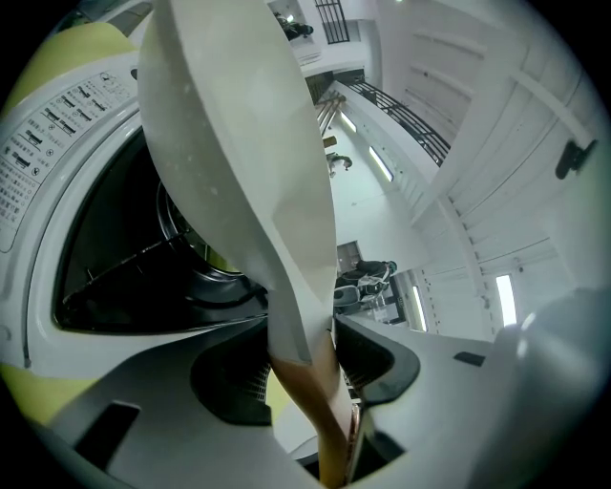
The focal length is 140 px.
Along the camera's viewing axis, the surface at x=378, y=238 is 2.99 m out.
Straight-line distance, the surface at x=404, y=204 to the surface at x=431, y=289: 2.16 m.
The distance from the camera to the surface at x=353, y=208 comes out to 3.28 m.
Measured in 3D, the distance from the surface at x=377, y=223 to the surface at x=337, y=183 is 1.45 m.
By my estimate, the surface at x=404, y=204 is 2.95 m from the camera.
